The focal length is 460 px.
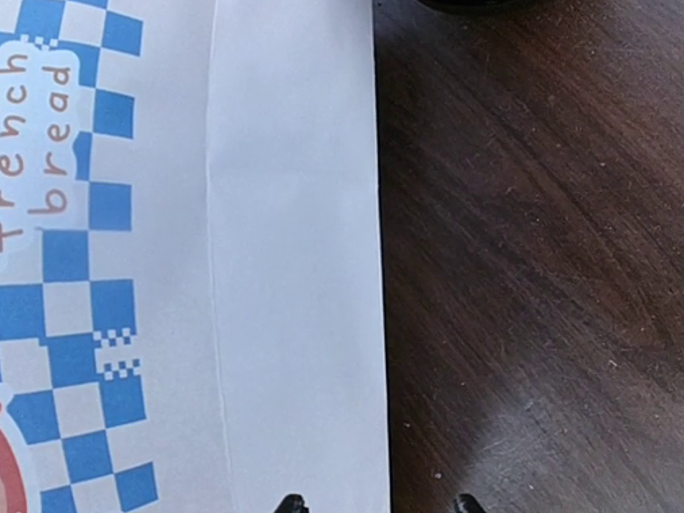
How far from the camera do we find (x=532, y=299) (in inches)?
6.50

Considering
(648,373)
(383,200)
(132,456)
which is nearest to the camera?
(132,456)

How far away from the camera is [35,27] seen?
8.4 cm

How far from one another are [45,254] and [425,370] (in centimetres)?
15.5

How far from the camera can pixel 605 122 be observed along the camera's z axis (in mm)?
147

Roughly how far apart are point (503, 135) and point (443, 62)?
45 mm

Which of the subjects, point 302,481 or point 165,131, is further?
point 302,481

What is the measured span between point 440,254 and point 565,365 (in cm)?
6.9

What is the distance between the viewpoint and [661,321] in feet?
0.445

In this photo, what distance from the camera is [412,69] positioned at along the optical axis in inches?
7.68

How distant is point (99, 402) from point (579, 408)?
161mm

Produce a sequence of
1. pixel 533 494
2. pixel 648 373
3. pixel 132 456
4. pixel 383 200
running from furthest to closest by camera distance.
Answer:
1. pixel 383 200
2. pixel 533 494
3. pixel 648 373
4. pixel 132 456

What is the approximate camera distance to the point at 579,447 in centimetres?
15.2

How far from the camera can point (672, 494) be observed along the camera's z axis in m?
0.127

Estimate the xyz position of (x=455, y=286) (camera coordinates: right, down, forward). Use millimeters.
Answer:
(47, 12, 184)

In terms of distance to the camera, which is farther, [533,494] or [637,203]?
[533,494]

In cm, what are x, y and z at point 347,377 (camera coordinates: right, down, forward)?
(0.2, 4.3, 16.0)

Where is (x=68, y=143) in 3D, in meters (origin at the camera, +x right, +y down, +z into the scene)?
(-0.063, -0.026, 0.091)

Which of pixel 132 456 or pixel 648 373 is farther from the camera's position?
pixel 648 373

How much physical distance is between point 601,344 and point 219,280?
135mm

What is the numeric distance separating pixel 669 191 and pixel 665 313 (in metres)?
0.045

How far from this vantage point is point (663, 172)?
5.32 inches

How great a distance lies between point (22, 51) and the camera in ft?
0.269
